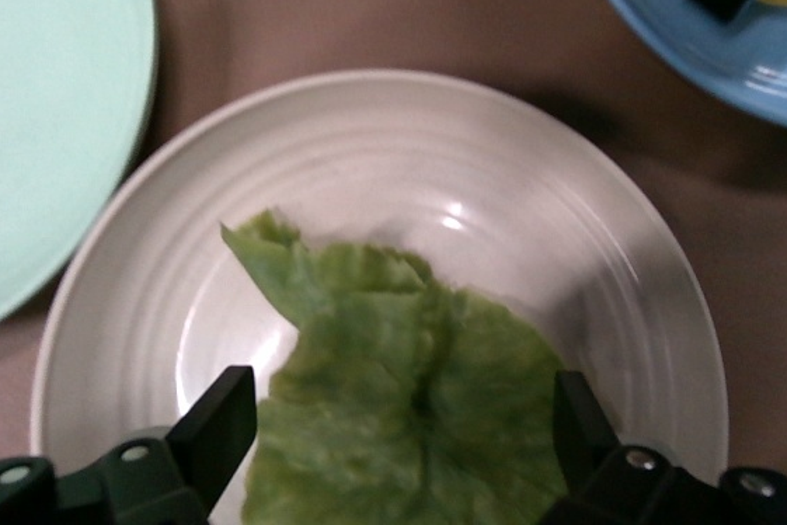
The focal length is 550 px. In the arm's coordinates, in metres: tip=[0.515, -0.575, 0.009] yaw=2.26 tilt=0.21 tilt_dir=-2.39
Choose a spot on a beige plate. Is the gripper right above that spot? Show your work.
Beige plate: at (603, 258)
Going straight down, the gripper lands at: (405, 399)
Gap right in the picture ~ 0.062 m
Gap up in the picture ~ 0.041 m
Picture right, in the arm's axes = (cos(yaw), sin(yaw)) = (cos(2.26), sin(2.26)) = (-0.636, 0.772)
Picture up, in the arm's axes = (-sin(yaw), cos(yaw)) = (-0.772, -0.636)
Move = gap right * picture right + gap up * picture up = 0.062 * (-0.636, 0.772) + 0.041 * (-0.772, -0.636) = (-0.071, 0.022) m
Target = tip + move = (0.515, -0.575) + (-0.071, 0.022) = (0.444, -0.553) m
Length of the move = sqrt((-0.071)**2 + 0.022**2) = 0.074 m
Lined up (within 0.02 m)? 0.074 >= 0.02, so no
